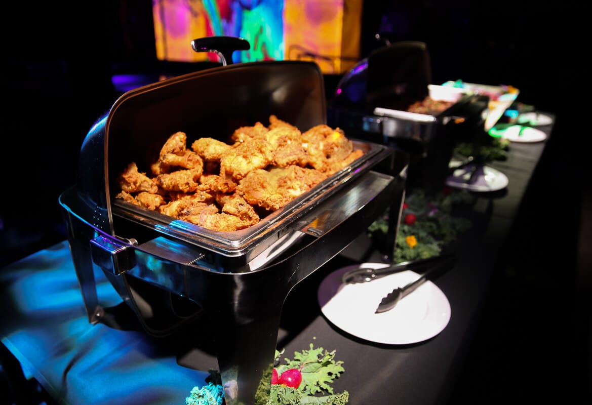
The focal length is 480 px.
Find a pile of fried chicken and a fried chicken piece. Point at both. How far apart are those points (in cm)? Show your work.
Pile of fried chicken: at (237, 173), depth ~ 84.4 cm
Fried chicken piece: at (277, 185), depth ~ 83.6 cm
Offset in the image plane ~ 7.5 cm
Depth offset = 84.4 - 83.6 = 0.8 cm
Total distance = sqrt(offset in the image plane**2 + depth offset**2) = sqrt(7.5**2 + 0.8**2) = 7.5 cm
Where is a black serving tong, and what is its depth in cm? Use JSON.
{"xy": [394, 268], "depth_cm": 102.5}
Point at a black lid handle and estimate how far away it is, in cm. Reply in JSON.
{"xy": [221, 46], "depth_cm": 90.8}
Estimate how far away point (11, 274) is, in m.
1.06
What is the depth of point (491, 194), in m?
1.50
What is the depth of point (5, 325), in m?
0.93
